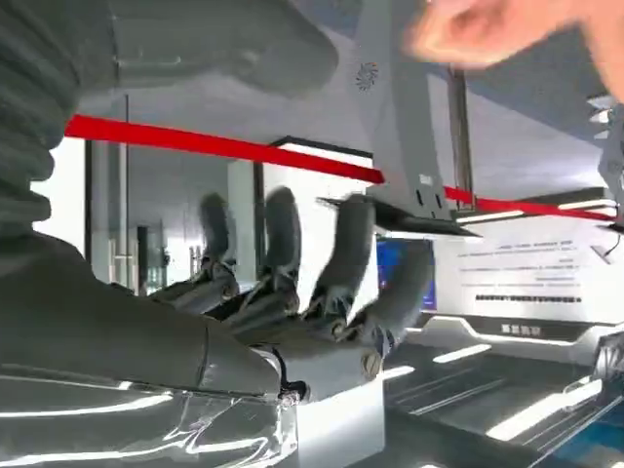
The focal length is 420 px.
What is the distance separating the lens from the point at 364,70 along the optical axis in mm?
1357

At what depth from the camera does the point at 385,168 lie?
128.8 centimetres

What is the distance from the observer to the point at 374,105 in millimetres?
1320

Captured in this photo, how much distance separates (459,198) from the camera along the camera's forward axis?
1642 millimetres

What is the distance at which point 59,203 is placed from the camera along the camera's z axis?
2.664 m

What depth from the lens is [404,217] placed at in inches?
46.22
